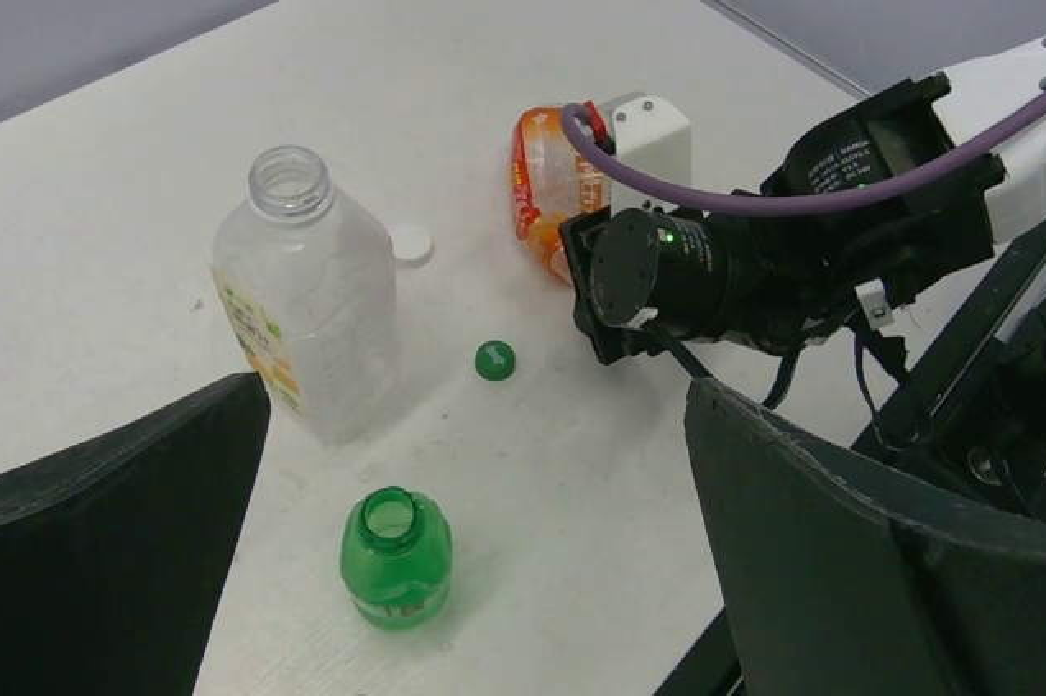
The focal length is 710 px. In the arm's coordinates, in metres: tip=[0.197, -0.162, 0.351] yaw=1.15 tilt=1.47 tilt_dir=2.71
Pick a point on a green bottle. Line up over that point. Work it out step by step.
Green bottle: pixel (398, 547)
Where the gripper would land: (432, 644)
Gap right in the image ~ -0.021 m
Gap up in the image ~ 0.019 m
Image right, in the arm's axes = (cos(yaw), sin(yaw)) = (cos(1.15), sin(1.15)) = (0.408, 0.913)
Image up, in the arm's axes = (-sin(yaw), cos(yaw)) = (-0.913, 0.408)
Move = gap right * image right + gap up * image up = -0.021 * (0.408, 0.913) + 0.019 * (-0.913, 0.408) = (-0.026, -0.011) m
Target = tip + move = (0.197, -0.162) + (-0.026, -0.011) = (0.171, -0.173) m
Length of the move = sqrt((-0.026)**2 + (-0.011)**2) = 0.028 m
Already lined up (within 0.02 m)? 0.028 >= 0.02, so no
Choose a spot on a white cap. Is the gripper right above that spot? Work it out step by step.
White cap: pixel (412, 245)
Where the gripper would land: (432, 644)
Gap right in the image ~ -0.035 m
Gap up in the image ~ 0.298 m
Image right, in the arm's axes = (cos(yaw), sin(yaw)) = (cos(1.15), sin(1.15)) = (0.408, 0.913)
Image up, in the arm's axes = (-sin(yaw), cos(yaw)) = (-0.913, 0.408)
Move = gap right * image right + gap up * image up = -0.035 * (0.408, 0.913) + 0.298 * (-0.913, 0.408) = (-0.286, 0.090) m
Target = tip + move = (0.197, -0.162) + (-0.286, 0.090) = (-0.089, -0.072) m
Length of the move = sqrt((-0.286)**2 + 0.090**2) = 0.300 m
Lined up (within 0.02 m)? 0.300 >= 0.02, so no
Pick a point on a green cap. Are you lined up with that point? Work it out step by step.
Green cap: pixel (495, 358)
Where the gripper would land: (432, 644)
Gap right in the image ~ 0.034 m
Gap up in the image ~ 0.195 m
Image right, in the arm's axes = (cos(yaw), sin(yaw)) = (cos(1.15), sin(1.15)) = (0.408, 0.913)
Image up, in the arm's axes = (-sin(yaw), cos(yaw)) = (-0.913, 0.408)
Move = gap right * image right + gap up * image up = 0.034 * (0.408, 0.913) + 0.195 * (-0.913, 0.408) = (-0.164, 0.111) m
Target = tip + move = (0.197, -0.162) + (-0.164, 0.111) = (0.033, -0.051) m
Length of the move = sqrt((-0.164)**2 + 0.111**2) = 0.198 m
Lined up (within 0.02 m)? 0.198 >= 0.02, so no
